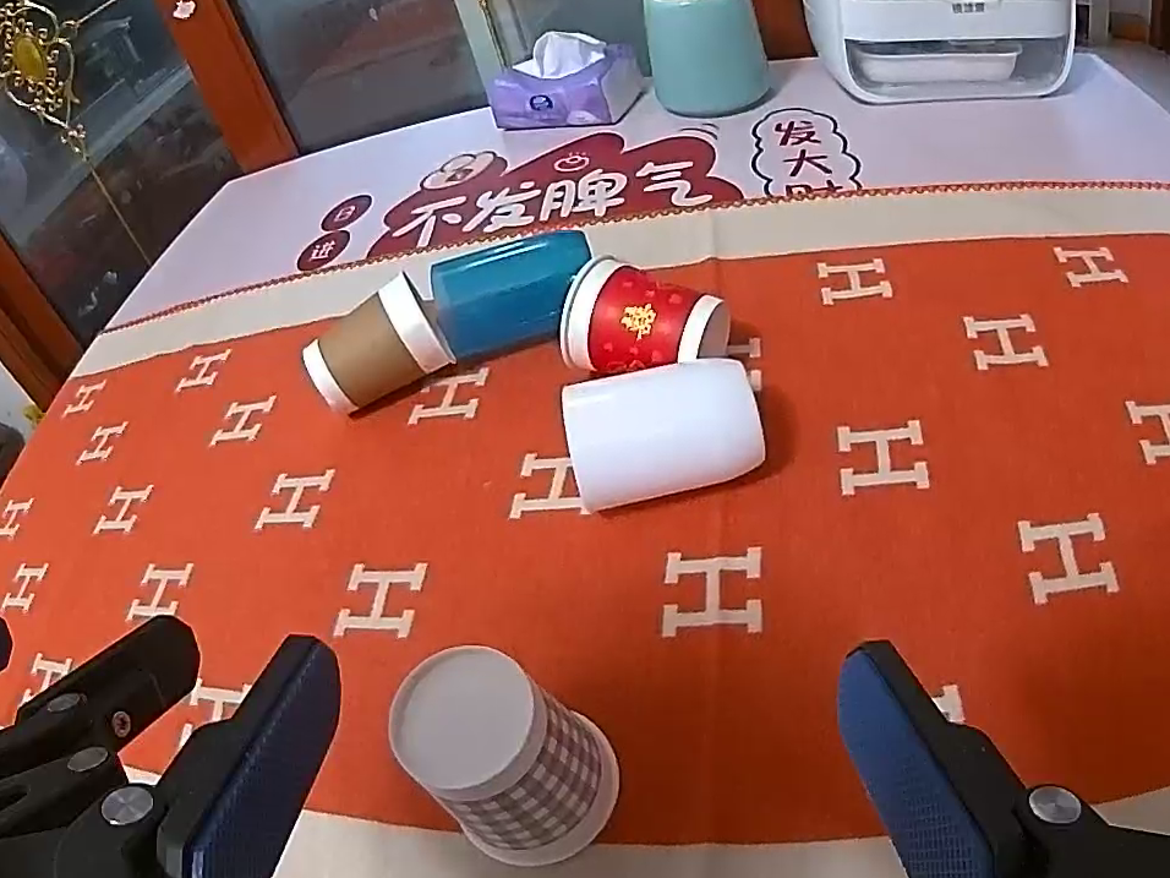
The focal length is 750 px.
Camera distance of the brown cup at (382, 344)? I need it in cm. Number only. 47.0
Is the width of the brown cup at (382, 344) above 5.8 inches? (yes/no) No
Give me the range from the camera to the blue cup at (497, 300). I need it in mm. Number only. 477
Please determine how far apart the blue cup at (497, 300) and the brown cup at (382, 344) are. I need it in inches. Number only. 3.1
